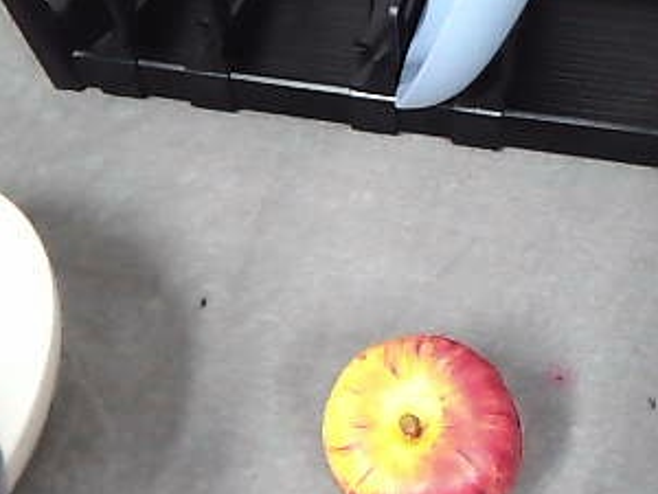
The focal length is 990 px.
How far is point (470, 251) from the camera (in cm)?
43.7
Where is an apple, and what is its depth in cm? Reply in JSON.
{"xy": [424, 440], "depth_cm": 33.8}
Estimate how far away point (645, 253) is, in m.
0.427
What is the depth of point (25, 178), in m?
0.487
